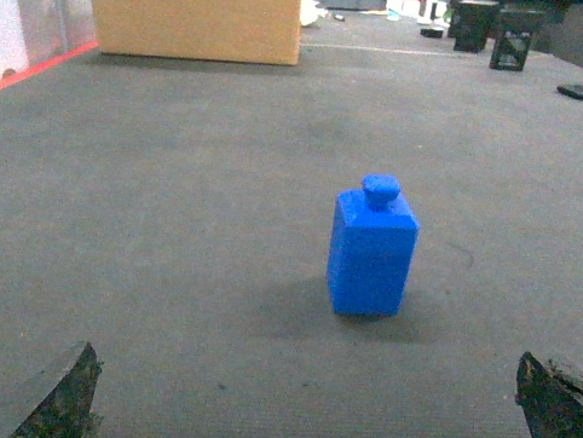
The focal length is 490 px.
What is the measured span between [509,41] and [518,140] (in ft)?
2.131

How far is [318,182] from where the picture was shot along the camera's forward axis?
1.753 feet

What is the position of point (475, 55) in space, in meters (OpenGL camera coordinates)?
(0.543, 0.483, -1.508)

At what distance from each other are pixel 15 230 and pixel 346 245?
285 millimetres

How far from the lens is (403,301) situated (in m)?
0.348

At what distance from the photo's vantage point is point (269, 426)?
9.82 inches

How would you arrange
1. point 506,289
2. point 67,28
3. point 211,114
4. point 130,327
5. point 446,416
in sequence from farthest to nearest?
point 67,28, point 211,114, point 506,289, point 130,327, point 446,416

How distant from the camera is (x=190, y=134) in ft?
2.142

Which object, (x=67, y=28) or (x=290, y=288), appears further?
(x=67, y=28)

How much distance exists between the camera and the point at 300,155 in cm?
60.4

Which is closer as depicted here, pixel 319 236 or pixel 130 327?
pixel 130 327

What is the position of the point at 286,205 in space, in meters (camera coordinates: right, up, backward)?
(-0.006, 0.013, -0.478)

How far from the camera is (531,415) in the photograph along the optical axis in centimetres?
9.6

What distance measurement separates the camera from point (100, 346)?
28.8 centimetres

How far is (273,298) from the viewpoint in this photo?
34.1cm

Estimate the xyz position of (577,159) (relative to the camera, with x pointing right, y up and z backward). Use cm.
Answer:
(37.8, 7.8, -67.0)

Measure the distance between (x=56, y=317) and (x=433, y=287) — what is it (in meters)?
0.266

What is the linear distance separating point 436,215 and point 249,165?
0.708ft

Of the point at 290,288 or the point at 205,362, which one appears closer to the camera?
the point at 205,362

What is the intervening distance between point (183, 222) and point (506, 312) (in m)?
0.270

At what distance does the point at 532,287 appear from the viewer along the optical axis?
37.6 centimetres

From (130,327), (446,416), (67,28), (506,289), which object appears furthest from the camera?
(67,28)

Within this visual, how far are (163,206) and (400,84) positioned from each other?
72.2 centimetres
